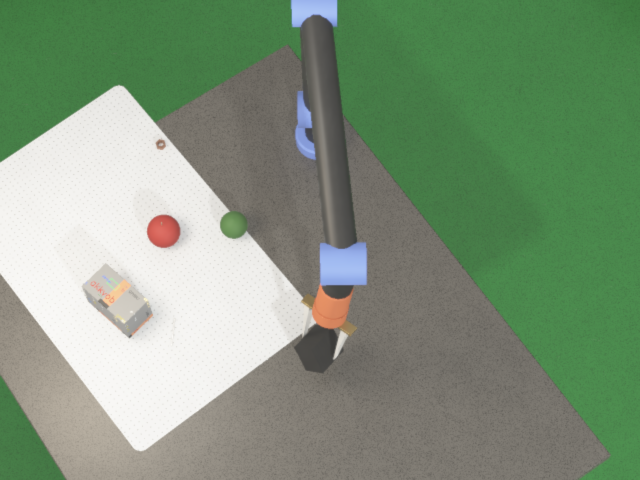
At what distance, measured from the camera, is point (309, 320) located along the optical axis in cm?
287.3

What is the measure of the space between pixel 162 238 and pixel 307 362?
39.9 cm

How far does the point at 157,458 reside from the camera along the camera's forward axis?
9.520 feet

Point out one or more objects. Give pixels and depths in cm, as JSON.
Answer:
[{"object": "block", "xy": [318, 349], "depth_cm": 287.5}]

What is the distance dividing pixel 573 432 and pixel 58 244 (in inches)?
43.21

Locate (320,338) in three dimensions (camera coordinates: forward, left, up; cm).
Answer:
(288.2, -0.1, -18.8)

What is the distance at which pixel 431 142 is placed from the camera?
4128 millimetres

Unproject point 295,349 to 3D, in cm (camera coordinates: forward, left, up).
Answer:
(289.5, 4.7, -20.9)

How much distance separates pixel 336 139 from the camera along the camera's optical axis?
105.77 inches

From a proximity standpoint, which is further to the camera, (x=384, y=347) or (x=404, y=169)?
(x=404, y=169)

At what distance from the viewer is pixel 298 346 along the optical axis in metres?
2.890

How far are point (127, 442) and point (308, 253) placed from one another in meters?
0.526

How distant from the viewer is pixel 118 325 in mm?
2980

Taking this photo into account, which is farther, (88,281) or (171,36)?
(171,36)

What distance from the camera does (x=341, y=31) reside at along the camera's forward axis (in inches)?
168.38

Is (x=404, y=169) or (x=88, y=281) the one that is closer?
(x=88, y=281)

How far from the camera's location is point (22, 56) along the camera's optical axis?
426.0 cm

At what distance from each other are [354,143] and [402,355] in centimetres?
48.0
